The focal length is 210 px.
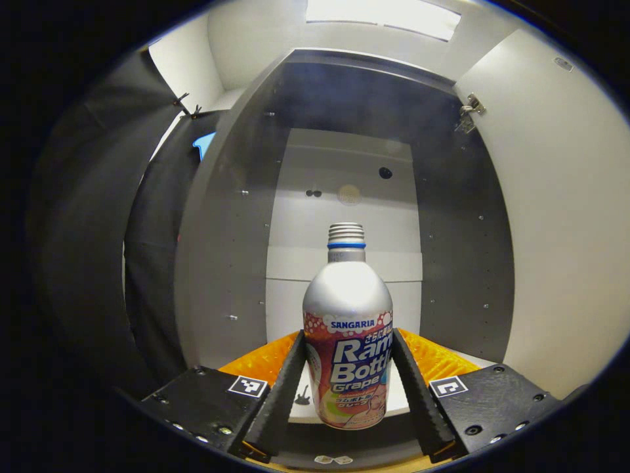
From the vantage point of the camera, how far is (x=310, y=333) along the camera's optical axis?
4.30 inches

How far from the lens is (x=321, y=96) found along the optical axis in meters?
0.34

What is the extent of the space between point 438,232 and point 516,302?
232mm

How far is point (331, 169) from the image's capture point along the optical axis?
463 mm

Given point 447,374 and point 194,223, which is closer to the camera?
point 447,374

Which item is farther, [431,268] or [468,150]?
[431,268]

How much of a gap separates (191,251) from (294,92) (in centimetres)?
38.2

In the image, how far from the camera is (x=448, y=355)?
79mm

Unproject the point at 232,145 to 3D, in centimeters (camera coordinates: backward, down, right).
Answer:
(-17.6, -9.8, -8.4)

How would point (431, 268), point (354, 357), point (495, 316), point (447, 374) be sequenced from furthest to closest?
point (431, 268)
point (495, 316)
point (354, 357)
point (447, 374)

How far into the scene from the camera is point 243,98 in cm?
17.3

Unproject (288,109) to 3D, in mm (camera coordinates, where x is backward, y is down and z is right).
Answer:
(-377, -309, -73)

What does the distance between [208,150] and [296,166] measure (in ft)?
1.07

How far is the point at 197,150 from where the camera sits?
692mm

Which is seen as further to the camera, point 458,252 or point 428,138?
point 428,138

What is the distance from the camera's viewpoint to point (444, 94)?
25.7 centimetres

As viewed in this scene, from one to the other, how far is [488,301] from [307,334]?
0.861 feet

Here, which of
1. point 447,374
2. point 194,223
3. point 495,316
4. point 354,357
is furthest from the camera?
point 495,316

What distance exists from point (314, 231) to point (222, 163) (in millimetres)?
266

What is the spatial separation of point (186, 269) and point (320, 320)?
10.2 cm

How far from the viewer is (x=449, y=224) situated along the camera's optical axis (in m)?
0.33

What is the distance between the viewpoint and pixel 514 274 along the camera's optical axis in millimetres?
165

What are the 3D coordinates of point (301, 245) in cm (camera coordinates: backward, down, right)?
(-40.0, 1.9, -2.6)
